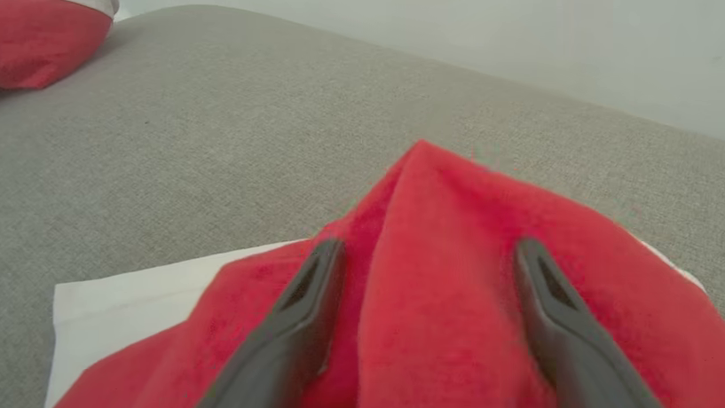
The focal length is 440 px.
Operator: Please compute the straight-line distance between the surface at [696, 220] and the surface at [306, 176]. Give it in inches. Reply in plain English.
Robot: From the surface at [696, 220] to the surface at [306, 176] it is 7.9 inches.
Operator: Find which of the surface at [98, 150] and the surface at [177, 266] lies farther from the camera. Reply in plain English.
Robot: From the camera's viewpoint, the farther of the surface at [98, 150] and the surface at [177, 266] is the surface at [98, 150].
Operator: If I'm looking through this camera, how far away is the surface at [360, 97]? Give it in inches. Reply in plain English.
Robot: From the viewpoint of this photo, the surface at [360, 97] is 12.0 inches away.
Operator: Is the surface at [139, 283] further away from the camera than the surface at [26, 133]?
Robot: no
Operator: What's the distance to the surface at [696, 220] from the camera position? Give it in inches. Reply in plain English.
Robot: The camera sees the surface at [696, 220] at a depth of 7.3 inches.
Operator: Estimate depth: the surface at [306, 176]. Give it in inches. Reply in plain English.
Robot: Along the camera's viewing axis, the surface at [306, 176] is 9.5 inches out.
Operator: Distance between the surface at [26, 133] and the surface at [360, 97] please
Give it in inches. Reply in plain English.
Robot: Going straight from the surface at [26, 133] to the surface at [360, 97] covers 8.8 inches.
